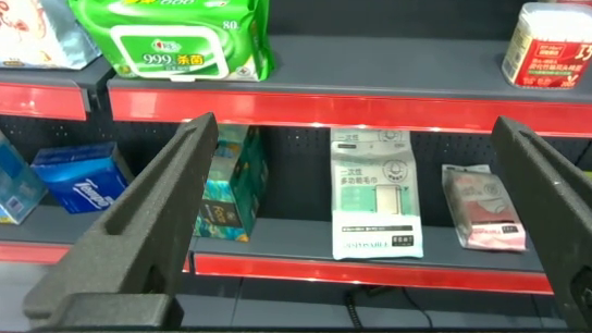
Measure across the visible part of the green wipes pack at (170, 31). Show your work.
Actual size ~ 18.5 cm
Endpoints: (90, 33), (265, 30)
Apparent size = sqrt((265 - 90)**2 + (33 - 30)**2) = 175 px
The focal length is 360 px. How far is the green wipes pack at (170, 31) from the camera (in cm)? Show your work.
Distance from the camera = focal length * actual size / apparent size = 360 * 18.5 / 175 = 38.1 cm
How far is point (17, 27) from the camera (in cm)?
41.3
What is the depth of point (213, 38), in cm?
37.2
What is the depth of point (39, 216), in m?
0.851
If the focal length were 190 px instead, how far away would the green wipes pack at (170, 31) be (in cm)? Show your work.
Distance from the camera = focal length * actual size / apparent size = 190 * 18.5 / 175 = 20.1 cm
